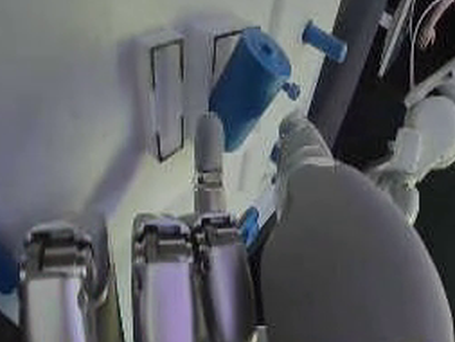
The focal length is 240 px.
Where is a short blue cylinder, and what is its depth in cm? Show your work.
Pixel: (256, 72)
Edges: (222, 75), (266, 106)
Size in pixels = √((266 - 222)² + (106 - 75)²) = 54 px
Actual size ≈ 2.7 cm
Depth = focal length · actual size / size in pixels = 240 · 2.7 / 54 = 12.0 cm
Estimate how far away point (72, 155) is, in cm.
9.5
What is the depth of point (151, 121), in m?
0.117
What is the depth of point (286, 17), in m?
0.183
